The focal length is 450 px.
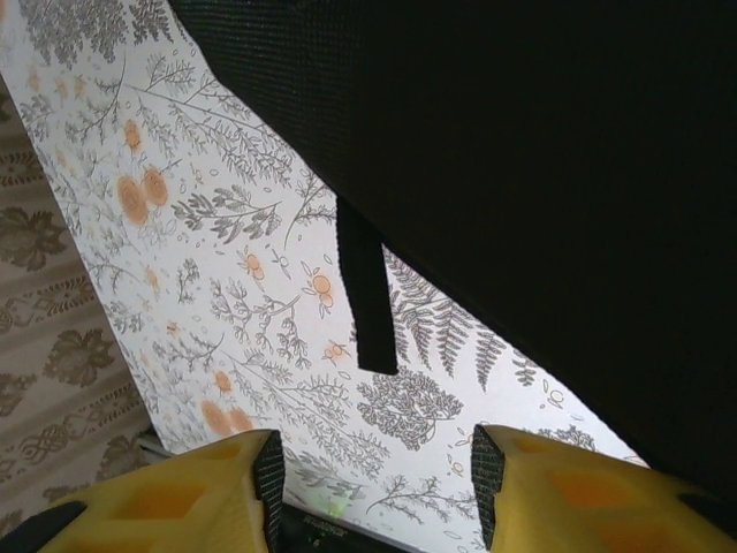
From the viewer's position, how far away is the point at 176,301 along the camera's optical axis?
14.58 inches

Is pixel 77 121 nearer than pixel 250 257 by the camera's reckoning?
No

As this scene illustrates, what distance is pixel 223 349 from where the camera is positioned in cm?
35.6

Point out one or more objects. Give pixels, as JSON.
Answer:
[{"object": "black strap", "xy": [365, 300]}, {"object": "bag", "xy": [530, 173]}]

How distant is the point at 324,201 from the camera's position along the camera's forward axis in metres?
0.240

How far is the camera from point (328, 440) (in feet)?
1.046

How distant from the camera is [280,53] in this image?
0.288 ft

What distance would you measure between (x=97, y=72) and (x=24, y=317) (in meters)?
0.296

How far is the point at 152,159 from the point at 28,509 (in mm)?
413

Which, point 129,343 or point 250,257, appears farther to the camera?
point 129,343

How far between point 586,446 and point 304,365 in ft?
0.575

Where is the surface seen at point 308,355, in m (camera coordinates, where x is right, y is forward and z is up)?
(-0.042, 0.296, -0.052)

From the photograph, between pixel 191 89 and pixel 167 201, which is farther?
pixel 167 201

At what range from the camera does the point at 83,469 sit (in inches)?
19.95

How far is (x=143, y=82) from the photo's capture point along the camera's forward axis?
292 mm

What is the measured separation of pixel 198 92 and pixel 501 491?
0.885 ft

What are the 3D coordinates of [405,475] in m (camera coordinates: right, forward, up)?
(0.022, 0.284, -0.126)

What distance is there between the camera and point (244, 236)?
289 mm
